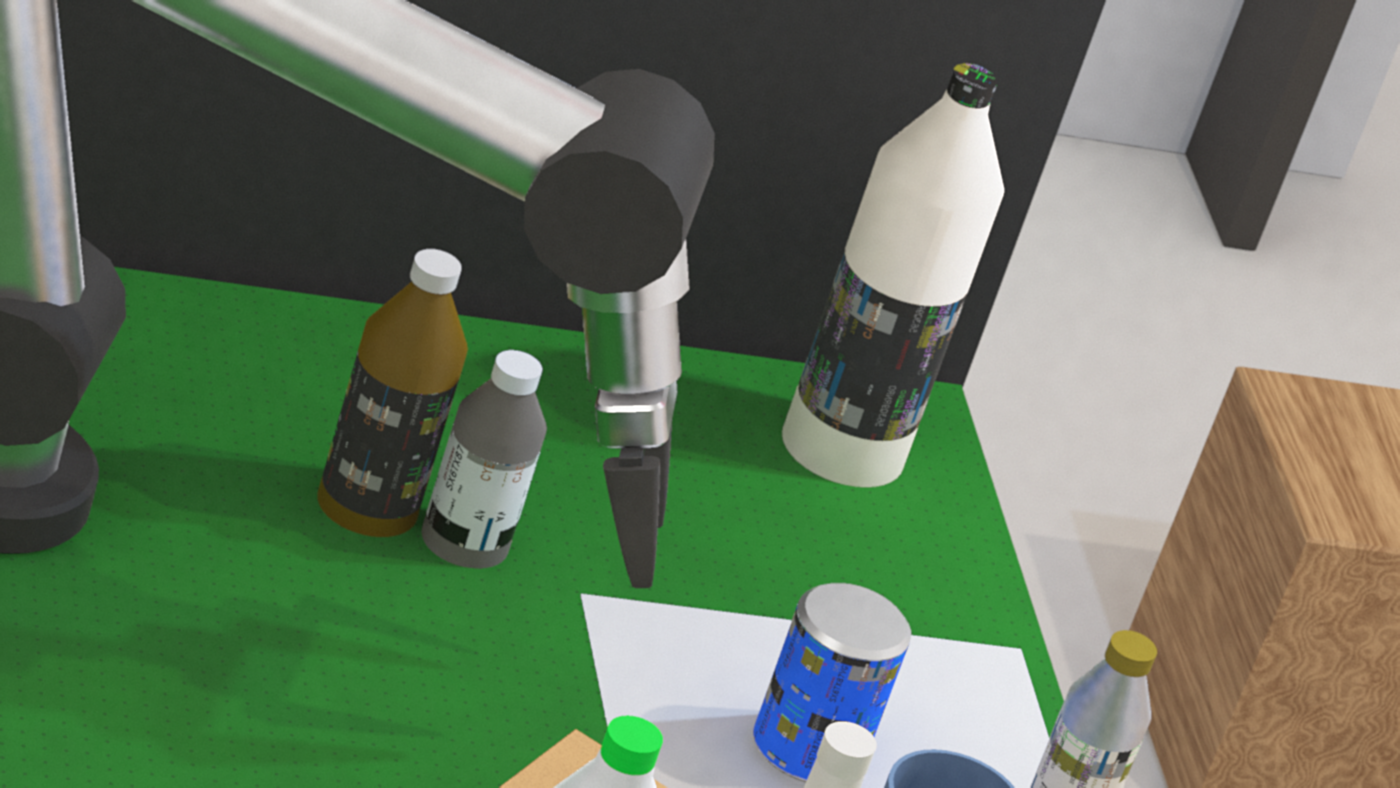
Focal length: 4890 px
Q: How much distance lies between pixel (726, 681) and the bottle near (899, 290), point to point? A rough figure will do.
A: 0.3 m
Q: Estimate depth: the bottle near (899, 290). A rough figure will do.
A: 3.3 m
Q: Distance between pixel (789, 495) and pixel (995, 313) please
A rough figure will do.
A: 2.0 m
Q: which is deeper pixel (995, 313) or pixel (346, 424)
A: Pixel (995, 313)
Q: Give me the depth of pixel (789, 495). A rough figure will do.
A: 3.3 m
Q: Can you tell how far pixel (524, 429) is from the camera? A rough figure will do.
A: 3.1 m
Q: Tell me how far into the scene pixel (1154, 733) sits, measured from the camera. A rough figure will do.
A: 4.8 m
